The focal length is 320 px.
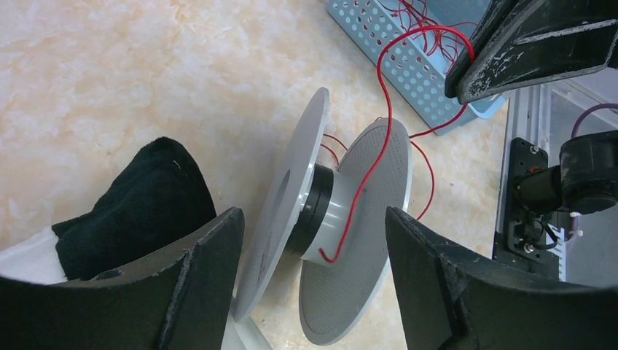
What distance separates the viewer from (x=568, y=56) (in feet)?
0.55

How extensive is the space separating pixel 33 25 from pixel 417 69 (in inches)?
18.30

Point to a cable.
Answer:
(390, 122)

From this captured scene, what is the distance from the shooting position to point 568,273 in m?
0.47

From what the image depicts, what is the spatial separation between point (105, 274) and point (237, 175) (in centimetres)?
29.6

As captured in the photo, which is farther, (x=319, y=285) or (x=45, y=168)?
(x=45, y=168)

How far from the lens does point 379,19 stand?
427 millimetres

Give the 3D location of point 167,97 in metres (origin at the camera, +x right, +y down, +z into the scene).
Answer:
(-0.174, -0.092, 0.372)

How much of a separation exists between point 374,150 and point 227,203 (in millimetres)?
180

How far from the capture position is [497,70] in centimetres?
15.7

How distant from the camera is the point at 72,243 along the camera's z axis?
187 mm

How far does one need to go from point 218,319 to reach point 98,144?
0.31 m

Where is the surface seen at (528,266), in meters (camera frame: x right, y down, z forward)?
(0.312, 0.133, 0.453)

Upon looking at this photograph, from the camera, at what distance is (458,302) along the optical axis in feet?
0.25

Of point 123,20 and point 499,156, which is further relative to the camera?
point 499,156

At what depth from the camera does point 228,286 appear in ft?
0.41

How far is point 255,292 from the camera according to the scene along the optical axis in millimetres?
185

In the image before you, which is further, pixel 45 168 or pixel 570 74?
pixel 45 168
